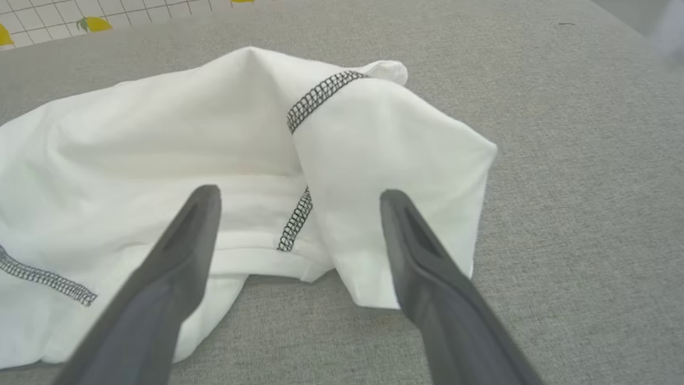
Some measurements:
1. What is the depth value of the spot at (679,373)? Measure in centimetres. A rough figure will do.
20 cm.
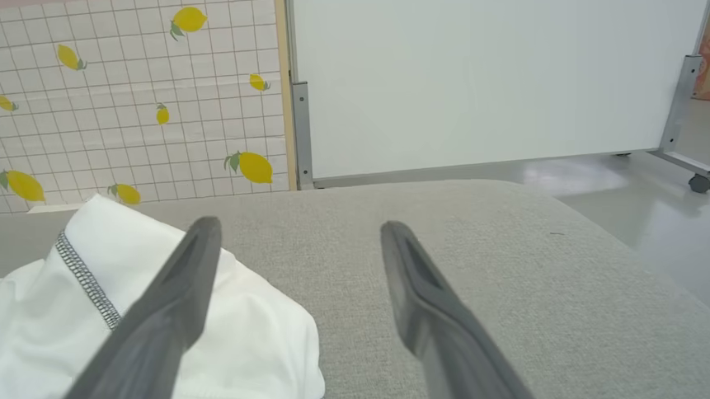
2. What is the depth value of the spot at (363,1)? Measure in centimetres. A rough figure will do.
102 cm.
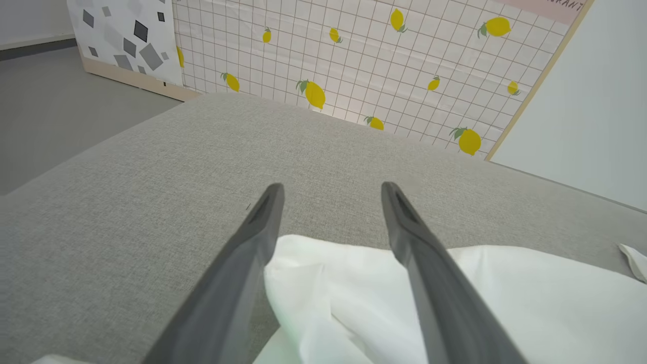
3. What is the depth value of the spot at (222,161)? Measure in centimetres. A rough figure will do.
26 cm.
